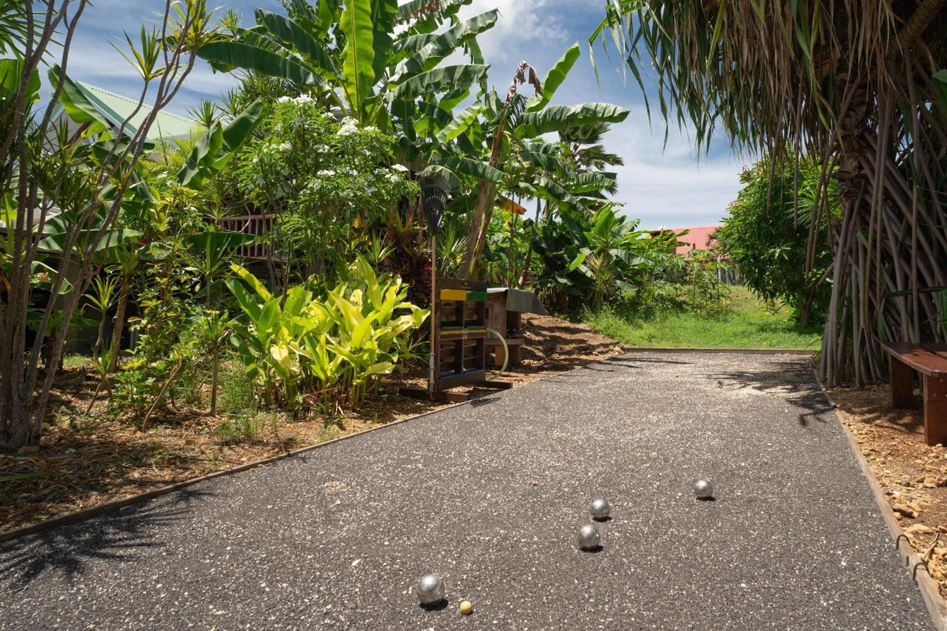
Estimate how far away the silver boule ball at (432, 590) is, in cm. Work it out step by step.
Endpoints: (431, 574), (431, 605)
True size: about 9.8 cm
Apparent size = 605 - 574 = 31 px
Focal length: about 610 px
Distance = focal length * true size / apparent size = 610 * 9.8 / 31 = 192.8 cm
